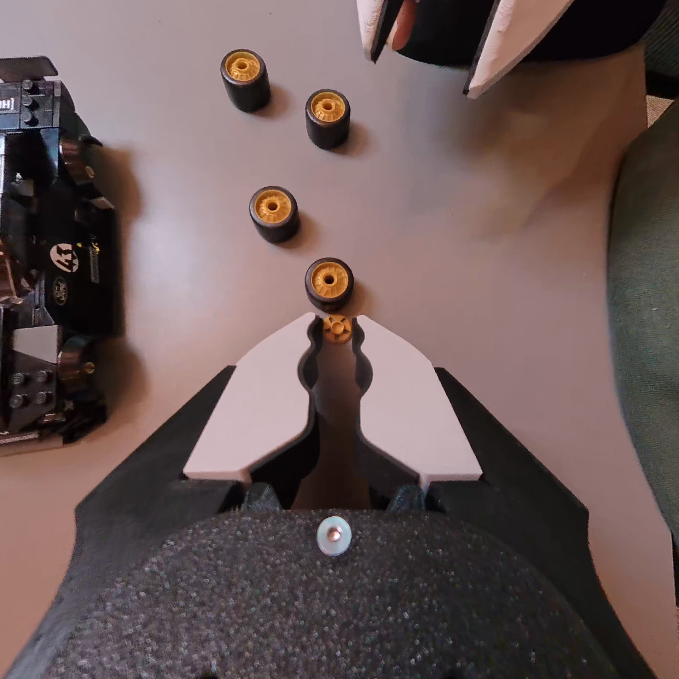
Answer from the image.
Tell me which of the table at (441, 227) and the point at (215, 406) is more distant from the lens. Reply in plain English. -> In this photo, of the table at (441, 227) and the point at (215, 406), the more distant one is the table at (441, 227).
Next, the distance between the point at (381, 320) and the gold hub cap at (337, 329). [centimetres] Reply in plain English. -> Measured point to point, the point at (381, 320) and the gold hub cap at (337, 329) are 2.4 cm apart.
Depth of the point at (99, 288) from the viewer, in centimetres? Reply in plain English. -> In this image, the depth of the point at (99, 288) is roughly 13.4 cm.
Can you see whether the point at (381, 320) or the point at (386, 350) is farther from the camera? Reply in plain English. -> Of the point at (381, 320) and the point at (386, 350), the more remote from the camera is the point at (381, 320).
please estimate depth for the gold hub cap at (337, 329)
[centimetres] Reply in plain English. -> Measured from the camera, the gold hub cap at (337, 329) is 14.4 cm away.
